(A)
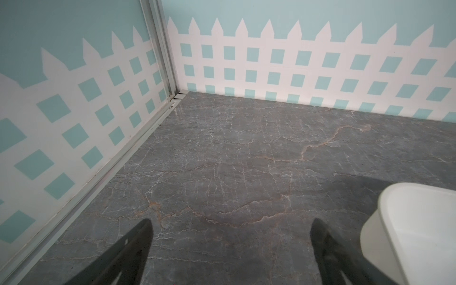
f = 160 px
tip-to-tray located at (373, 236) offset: right: 13.8 centimeters, down: 6.1 centimeters, forward: 3.4 centimeters
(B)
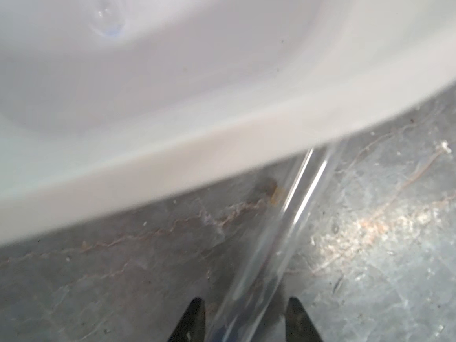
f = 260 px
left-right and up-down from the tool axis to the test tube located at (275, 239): right: 1.2 centimeters, up: 2.1 centimeters
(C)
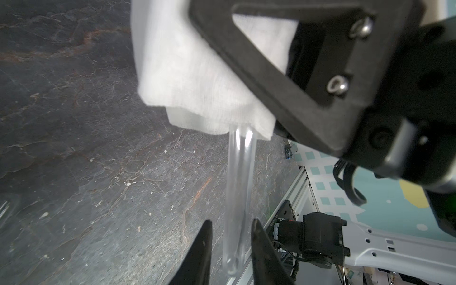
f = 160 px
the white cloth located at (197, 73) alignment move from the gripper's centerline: left: 1.3 centimeters, up: 8.1 centimeters
